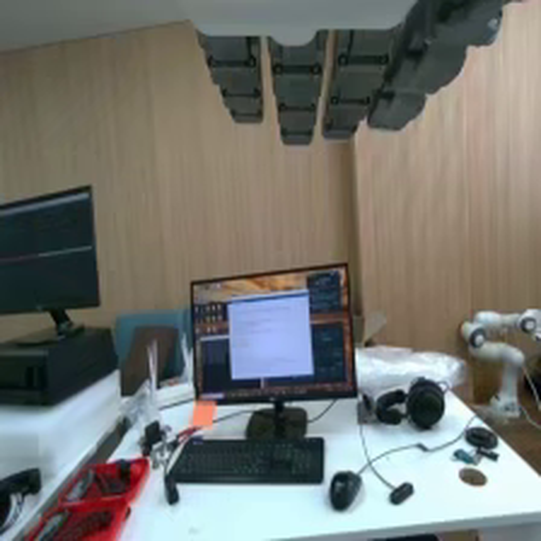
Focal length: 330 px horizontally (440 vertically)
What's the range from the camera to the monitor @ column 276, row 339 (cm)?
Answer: 107.2
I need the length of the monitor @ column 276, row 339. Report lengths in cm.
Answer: 51.7
